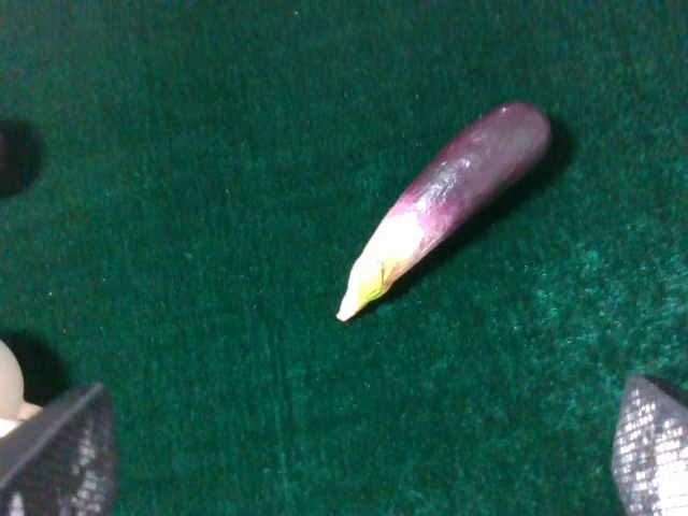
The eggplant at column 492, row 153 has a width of 39 millimeters.
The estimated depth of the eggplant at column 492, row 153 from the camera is 384 millimeters.
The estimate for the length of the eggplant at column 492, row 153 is 151 millimeters.
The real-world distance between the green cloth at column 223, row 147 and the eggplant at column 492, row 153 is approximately 187 millimeters.
